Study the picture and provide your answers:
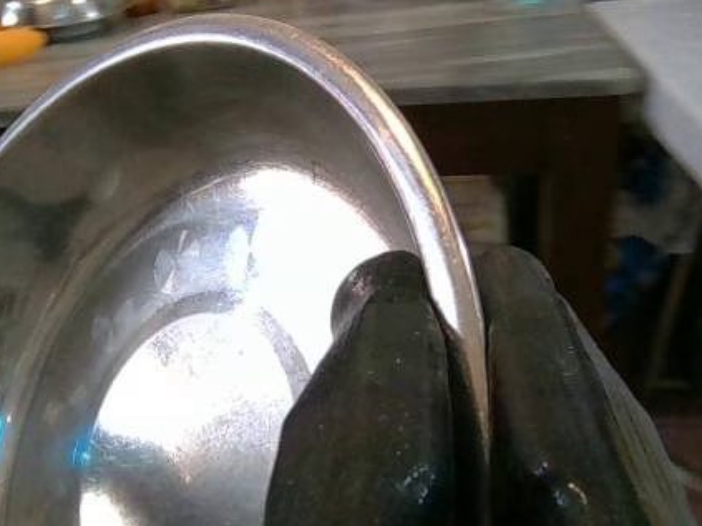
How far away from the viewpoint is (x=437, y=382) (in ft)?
0.21

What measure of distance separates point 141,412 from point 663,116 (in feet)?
1.47

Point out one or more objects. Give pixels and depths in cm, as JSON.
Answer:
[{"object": "steel bowl", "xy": [121, 430], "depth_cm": 16.3}]

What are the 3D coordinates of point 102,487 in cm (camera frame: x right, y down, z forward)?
(-5.8, 5.2, 16.2)

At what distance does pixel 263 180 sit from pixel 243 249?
1.6cm

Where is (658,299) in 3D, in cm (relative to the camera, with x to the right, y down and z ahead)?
(45.7, 5.4, 97.1)

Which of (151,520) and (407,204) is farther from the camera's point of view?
(151,520)

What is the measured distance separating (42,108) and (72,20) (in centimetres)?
81.4

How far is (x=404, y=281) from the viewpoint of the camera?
0.08 meters

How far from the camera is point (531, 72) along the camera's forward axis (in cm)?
53.4

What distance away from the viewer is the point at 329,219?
0.14 m

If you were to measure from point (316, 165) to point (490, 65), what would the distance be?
469 mm

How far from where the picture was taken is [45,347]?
0.18 metres

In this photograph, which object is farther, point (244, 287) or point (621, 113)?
point (621, 113)

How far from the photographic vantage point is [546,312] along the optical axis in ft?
0.24

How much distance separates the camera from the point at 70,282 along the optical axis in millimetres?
176

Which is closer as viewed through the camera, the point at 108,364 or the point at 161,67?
the point at 161,67

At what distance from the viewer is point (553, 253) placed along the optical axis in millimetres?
625
